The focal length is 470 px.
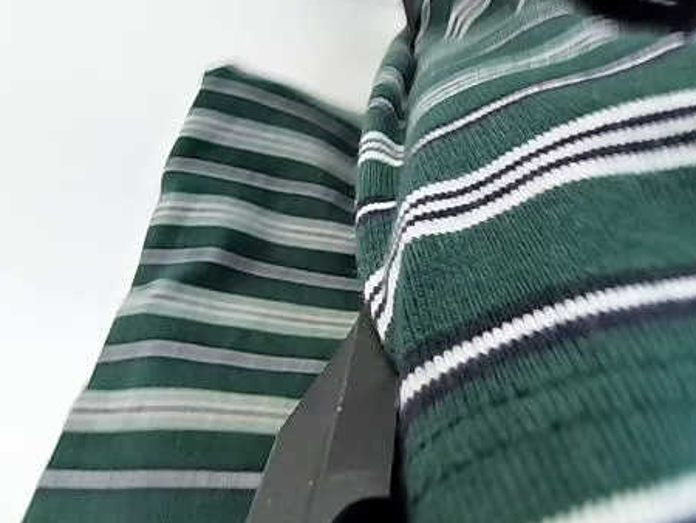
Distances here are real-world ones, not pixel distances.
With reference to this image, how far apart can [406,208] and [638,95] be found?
3.8 centimetres

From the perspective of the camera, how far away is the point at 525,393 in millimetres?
54

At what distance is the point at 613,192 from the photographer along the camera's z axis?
0.059m

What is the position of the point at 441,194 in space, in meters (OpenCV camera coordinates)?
(0.015, -0.011, 0.073)

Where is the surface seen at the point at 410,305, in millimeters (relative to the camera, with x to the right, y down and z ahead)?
(9, 6, 66)

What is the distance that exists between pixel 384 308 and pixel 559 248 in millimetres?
30

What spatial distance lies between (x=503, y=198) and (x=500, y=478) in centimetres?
3.8

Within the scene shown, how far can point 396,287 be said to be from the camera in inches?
2.80

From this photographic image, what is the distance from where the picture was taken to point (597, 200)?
0.059 m

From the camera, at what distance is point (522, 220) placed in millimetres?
63

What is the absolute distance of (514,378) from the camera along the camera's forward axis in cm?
5.5

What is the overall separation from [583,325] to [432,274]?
0.022 meters

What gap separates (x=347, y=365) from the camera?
0.072 m

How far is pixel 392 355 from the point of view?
7.0 cm

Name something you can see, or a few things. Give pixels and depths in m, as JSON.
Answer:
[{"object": "striped fabric", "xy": [596, 273], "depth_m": 0.055}]

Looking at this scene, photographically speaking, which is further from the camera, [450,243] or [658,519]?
[450,243]
